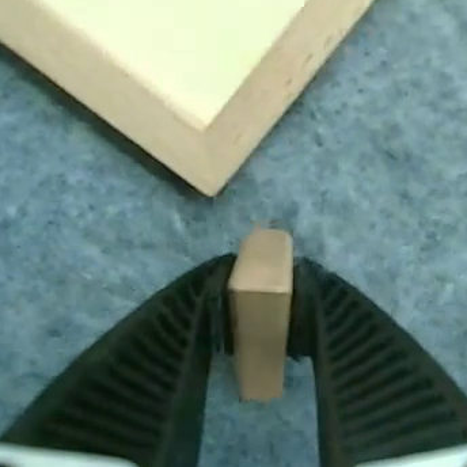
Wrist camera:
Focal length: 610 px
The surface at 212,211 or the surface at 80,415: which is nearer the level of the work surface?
the surface at 212,211
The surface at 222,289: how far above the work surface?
18 millimeters
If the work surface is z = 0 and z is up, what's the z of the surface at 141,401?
46 millimeters
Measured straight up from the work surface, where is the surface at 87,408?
47 millimeters
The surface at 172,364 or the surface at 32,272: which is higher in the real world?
the surface at 172,364
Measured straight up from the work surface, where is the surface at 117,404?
46 millimeters
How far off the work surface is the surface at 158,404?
46 millimeters
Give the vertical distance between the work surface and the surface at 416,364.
39 millimeters
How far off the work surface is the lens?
124 millimeters
